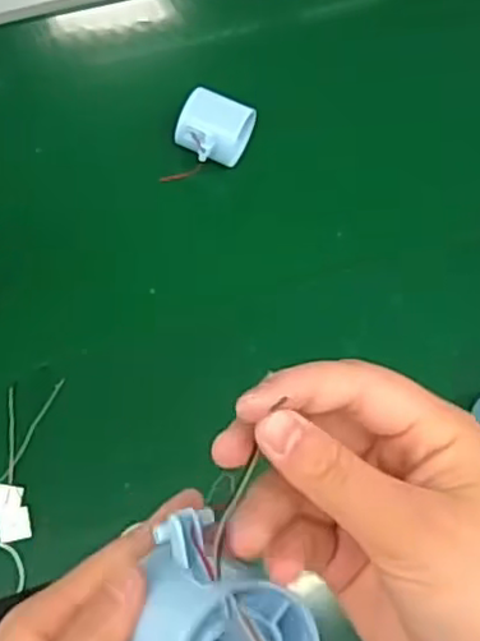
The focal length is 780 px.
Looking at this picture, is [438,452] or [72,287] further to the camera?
[72,287]

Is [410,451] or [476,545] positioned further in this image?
[410,451]

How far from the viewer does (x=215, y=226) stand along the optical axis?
2.352 ft

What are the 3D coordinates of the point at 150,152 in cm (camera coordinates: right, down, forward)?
(-8.3, -15.4, 70.0)

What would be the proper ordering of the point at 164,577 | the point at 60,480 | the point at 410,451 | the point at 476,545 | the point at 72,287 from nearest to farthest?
1. the point at 476,545
2. the point at 410,451
3. the point at 164,577
4. the point at 60,480
5. the point at 72,287

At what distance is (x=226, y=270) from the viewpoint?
71.8 cm

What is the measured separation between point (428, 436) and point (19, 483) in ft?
1.27

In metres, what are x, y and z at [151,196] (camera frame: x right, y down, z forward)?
(-0.080, -0.113, 0.694)

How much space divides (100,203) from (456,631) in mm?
525

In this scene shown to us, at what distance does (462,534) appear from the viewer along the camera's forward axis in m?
0.22

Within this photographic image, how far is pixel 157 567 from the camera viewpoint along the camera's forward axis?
10.96 inches

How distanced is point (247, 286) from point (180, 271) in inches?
2.47

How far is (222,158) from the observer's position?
2.160ft

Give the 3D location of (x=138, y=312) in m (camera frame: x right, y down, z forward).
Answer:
(-0.089, -0.009, 0.685)

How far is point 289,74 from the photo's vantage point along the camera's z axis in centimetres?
70.7

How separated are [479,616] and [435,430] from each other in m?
0.05

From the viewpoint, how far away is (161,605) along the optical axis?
0.880 ft

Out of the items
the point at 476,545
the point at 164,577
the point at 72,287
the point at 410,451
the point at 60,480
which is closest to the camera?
the point at 476,545

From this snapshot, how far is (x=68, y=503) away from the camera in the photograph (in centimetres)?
57.7

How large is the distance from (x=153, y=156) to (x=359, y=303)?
22.6 centimetres

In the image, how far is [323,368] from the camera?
9.21 inches

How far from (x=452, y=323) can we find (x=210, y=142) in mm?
251

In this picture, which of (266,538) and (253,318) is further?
(253,318)
